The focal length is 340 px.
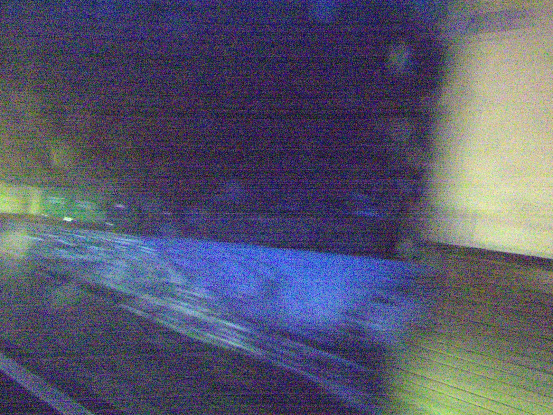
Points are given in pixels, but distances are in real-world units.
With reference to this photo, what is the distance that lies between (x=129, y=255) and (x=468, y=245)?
24.9ft

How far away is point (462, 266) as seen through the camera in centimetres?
216

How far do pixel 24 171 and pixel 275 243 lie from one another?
1085 centimetres

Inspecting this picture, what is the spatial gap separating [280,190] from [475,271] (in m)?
12.5

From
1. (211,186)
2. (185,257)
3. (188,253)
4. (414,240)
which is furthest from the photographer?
(211,186)

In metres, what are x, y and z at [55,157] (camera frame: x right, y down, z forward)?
(-10.18, -2.21, 16.41)

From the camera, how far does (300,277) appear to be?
25.1ft

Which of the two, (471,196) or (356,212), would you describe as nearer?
(471,196)

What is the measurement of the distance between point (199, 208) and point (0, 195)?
744 cm

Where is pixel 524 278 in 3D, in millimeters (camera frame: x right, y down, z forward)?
(1493, 411, 1968)

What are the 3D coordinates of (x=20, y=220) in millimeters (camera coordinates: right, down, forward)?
(-9160, 473, 12740)

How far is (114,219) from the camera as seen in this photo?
43.2ft

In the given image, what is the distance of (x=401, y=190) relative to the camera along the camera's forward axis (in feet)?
43.6

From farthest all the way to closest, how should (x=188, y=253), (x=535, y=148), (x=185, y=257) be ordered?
(x=188, y=253), (x=185, y=257), (x=535, y=148)

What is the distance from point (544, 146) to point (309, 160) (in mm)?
12905

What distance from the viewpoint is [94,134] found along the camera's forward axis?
58.9 feet

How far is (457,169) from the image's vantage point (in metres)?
3.36

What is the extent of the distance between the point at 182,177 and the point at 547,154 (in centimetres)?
1317

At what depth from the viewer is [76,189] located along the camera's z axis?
14559 millimetres

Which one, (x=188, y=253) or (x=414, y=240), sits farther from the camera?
(x=414, y=240)

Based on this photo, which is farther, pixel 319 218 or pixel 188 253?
pixel 319 218

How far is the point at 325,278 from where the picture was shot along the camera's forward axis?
7697 millimetres

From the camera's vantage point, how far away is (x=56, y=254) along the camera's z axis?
7700mm
